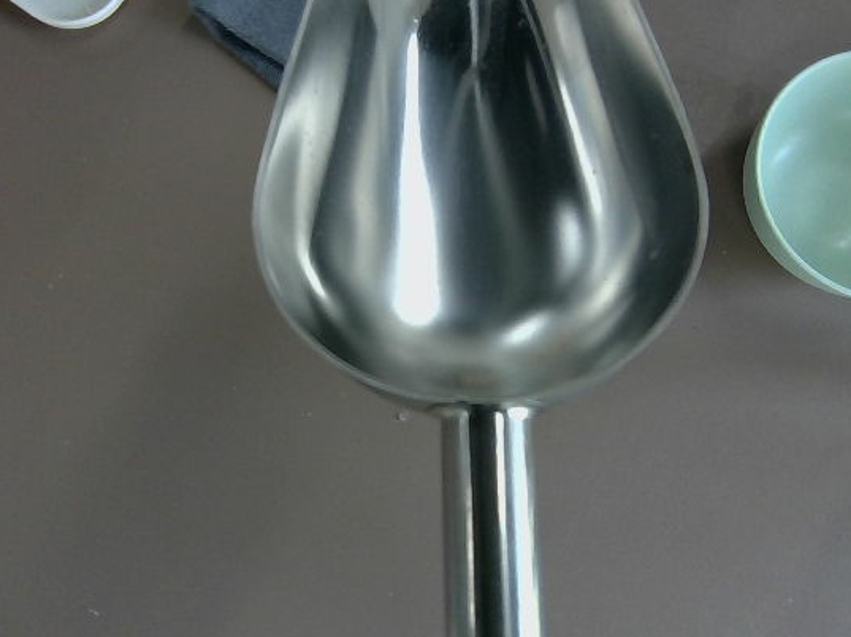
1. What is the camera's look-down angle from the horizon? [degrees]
85
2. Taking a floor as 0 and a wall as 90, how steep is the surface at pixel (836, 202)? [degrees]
13
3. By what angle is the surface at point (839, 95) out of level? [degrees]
62
